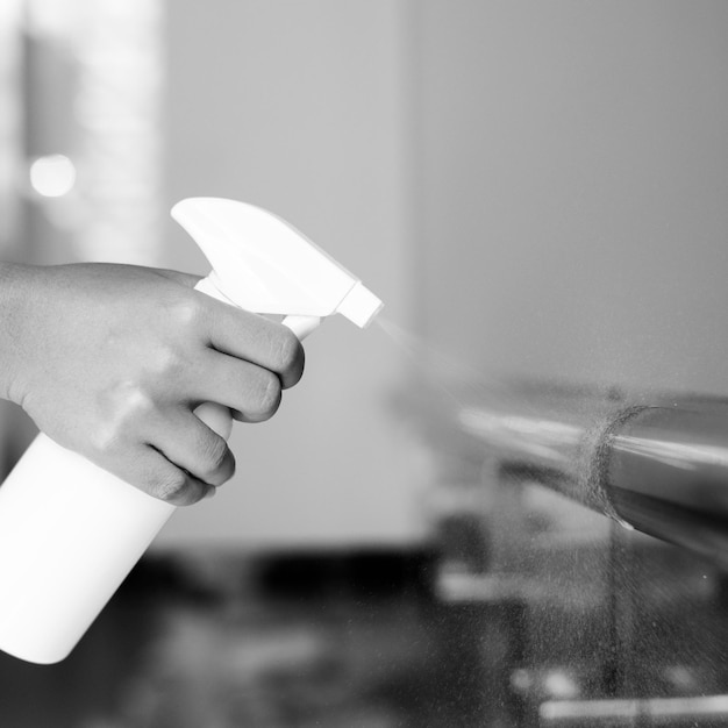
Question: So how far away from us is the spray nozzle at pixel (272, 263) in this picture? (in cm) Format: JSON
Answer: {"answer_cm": 55.8}

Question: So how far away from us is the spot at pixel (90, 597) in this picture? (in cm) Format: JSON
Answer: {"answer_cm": 57.8}

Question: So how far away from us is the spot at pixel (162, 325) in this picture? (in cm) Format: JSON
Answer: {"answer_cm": 55.4}

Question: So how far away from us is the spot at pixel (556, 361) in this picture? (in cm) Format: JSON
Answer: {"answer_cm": 78.8}

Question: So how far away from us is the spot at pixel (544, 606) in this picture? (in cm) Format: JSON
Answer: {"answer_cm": 79.5}

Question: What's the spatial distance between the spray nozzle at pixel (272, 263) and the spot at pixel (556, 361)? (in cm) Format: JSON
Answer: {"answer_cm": 28.3}

